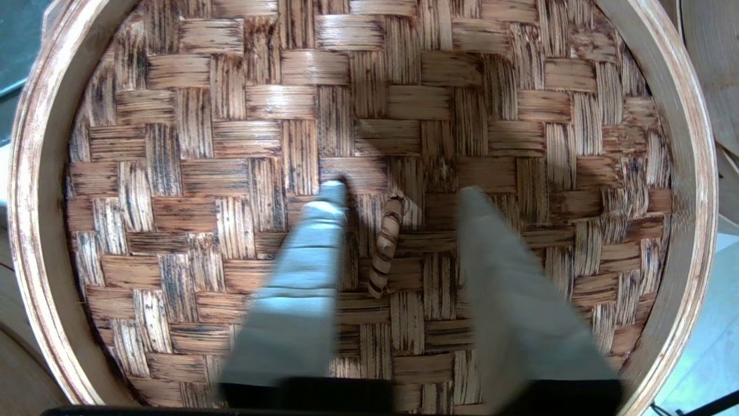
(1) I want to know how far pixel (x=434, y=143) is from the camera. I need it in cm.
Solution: ~14.1 centimetres
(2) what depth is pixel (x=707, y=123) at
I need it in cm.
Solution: ~14.1 centimetres
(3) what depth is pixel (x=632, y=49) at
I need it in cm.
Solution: ~15.1 centimetres
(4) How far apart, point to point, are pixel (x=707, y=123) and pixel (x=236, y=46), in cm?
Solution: ~17.8 centimetres
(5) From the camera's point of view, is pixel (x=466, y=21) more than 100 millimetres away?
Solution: Yes
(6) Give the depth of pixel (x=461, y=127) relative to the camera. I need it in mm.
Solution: ~142 millimetres
